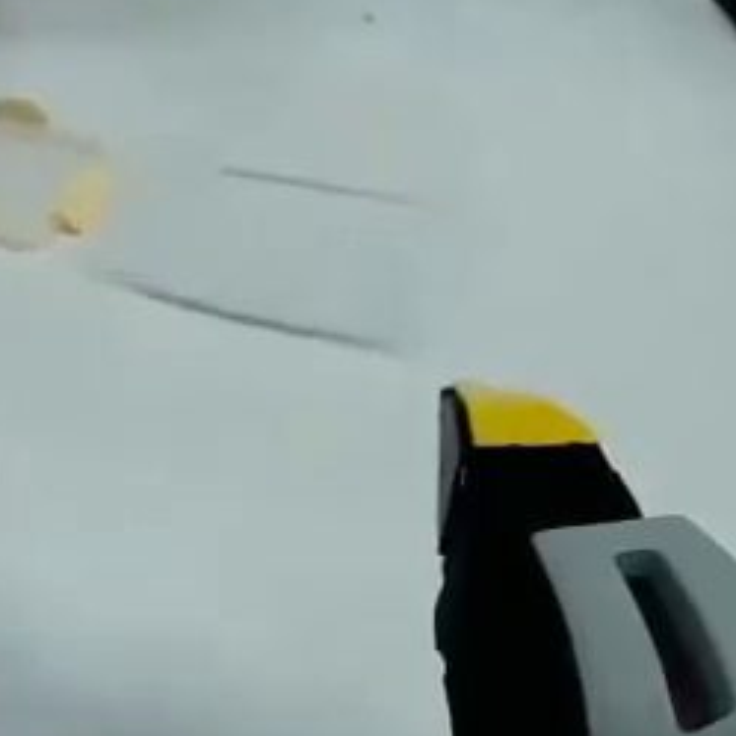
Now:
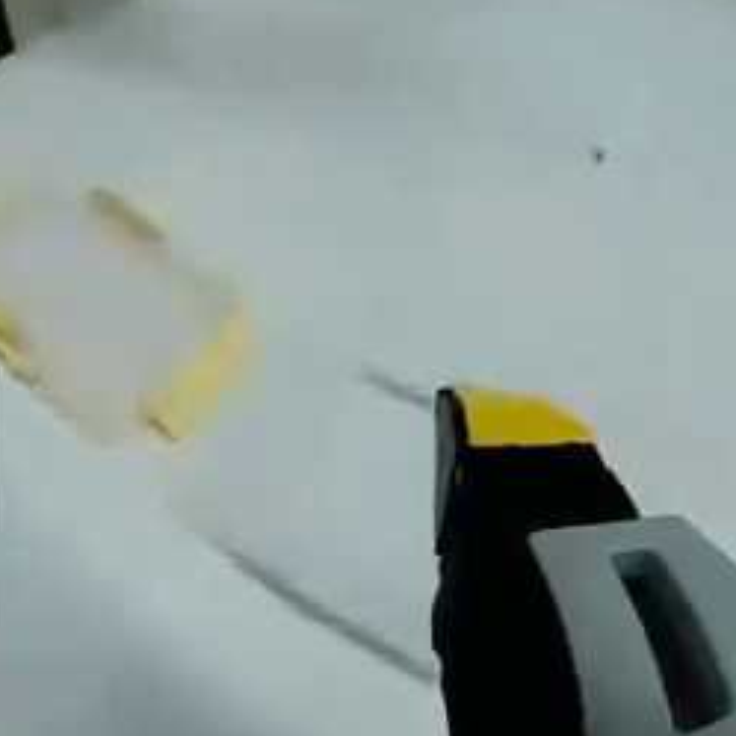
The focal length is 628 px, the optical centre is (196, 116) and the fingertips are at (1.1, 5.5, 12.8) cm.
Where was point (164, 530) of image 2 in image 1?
[84, 287]
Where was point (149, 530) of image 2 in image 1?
[73, 289]
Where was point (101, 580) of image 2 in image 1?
[45, 329]
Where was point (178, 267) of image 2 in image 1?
[63, 138]
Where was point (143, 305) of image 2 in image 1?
[39, 164]
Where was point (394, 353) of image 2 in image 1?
[243, 156]
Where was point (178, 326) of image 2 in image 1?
[72, 171]
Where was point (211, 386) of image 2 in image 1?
[104, 198]
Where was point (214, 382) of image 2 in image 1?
[107, 195]
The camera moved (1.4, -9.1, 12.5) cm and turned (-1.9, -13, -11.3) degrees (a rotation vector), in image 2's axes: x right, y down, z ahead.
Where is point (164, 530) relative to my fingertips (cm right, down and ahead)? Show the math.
Match in image 1: (84, 287)
Lens distortion: too large to triangulate
Depth ~ 21.1 cm
Right of the camera ~ -1.3 cm
Down from the camera ~ 16.6 cm
From the fingertips = (right, down, depth) - fingertips = (-1.3, 16.6, 21.1) - (1.1, 5.5, 12.8) = (-2.4, 11.1, 8.3) cm
Between the fingers? no
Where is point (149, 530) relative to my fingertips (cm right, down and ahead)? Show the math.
Match in image 1: (73, 289)
Lens distortion: too large to triangulate
Depth ~ 21.1 cm
Right of the camera ~ -1.9 cm
Down from the camera ~ 16.6 cm
From the fingertips = (right, down, depth) - fingertips = (-1.9, 16.6, 21.1) - (1.1, 5.5, 12.8) = (-3.0, 11.1, 8.3) cm
Between the fingers? no
